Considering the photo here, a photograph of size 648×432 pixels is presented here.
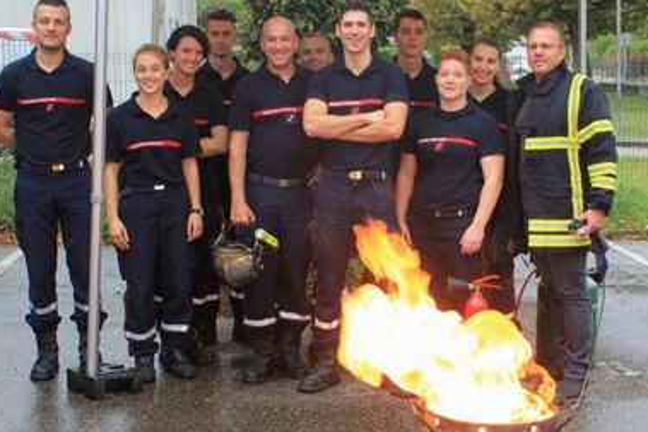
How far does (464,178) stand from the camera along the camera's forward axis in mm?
6744

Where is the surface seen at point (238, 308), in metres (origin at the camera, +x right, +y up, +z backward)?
(-0.57, -0.61, -7.81)

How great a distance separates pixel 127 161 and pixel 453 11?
3709 centimetres

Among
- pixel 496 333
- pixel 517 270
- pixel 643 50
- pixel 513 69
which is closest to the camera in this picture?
pixel 496 333

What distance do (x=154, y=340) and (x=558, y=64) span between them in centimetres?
280

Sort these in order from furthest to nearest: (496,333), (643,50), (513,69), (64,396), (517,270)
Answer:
(643,50) → (513,69) → (517,270) → (64,396) → (496,333)

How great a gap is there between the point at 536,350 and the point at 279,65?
7.79 ft

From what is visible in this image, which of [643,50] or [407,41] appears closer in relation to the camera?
[407,41]

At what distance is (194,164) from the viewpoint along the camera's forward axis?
6.79 m

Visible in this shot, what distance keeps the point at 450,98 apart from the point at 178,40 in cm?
165

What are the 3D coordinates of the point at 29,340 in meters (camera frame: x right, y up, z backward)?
(-1.95, -0.83, -7.89)

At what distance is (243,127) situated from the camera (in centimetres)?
674

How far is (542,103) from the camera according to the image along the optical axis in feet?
21.0

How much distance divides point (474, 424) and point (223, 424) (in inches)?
94.5

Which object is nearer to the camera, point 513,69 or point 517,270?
point 517,270

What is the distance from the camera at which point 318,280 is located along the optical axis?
265 inches

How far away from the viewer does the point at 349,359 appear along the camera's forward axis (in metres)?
4.97

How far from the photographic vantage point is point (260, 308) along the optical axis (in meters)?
6.90

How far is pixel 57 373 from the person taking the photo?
7.04 metres

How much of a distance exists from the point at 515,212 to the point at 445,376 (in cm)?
274

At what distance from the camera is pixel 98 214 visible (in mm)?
6494

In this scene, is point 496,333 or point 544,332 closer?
point 496,333

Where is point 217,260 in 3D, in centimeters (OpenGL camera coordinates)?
(-59, -25, -655)
